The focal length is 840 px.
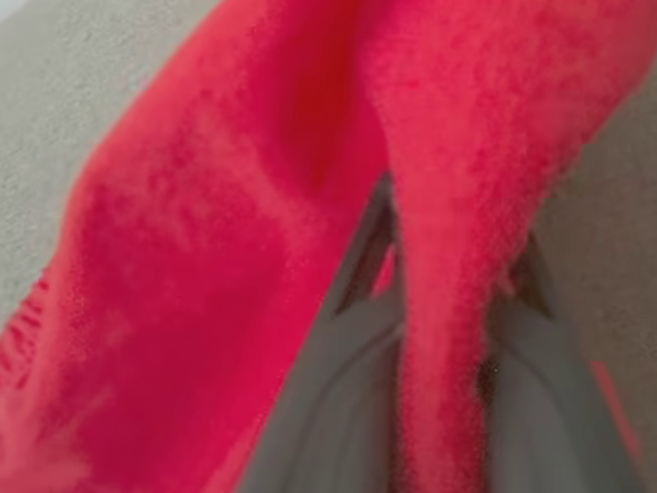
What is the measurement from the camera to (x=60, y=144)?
31.8cm

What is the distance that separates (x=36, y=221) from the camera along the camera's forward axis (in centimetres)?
30.9

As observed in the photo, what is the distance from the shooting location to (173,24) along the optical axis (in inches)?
11.56

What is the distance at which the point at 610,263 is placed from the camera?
142 millimetres

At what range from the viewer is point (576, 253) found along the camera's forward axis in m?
0.148

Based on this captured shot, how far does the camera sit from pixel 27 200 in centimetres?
31.9

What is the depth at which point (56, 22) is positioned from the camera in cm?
37.4
